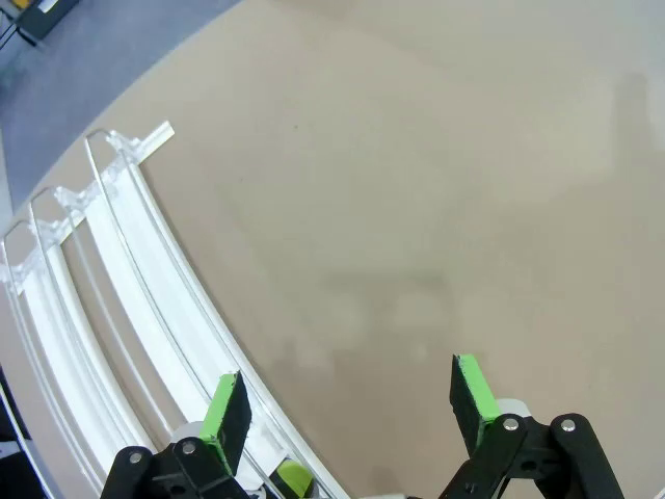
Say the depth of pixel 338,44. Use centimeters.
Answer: approx. 27.2 centimeters
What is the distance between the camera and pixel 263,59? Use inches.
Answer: approx. 11.0 inches
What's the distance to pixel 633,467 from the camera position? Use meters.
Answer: approx. 0.201 meters
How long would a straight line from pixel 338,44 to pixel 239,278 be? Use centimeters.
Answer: approx. 20.4 centimeters
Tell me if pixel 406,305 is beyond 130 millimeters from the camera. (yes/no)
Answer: yes
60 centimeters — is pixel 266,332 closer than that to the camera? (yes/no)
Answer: yes
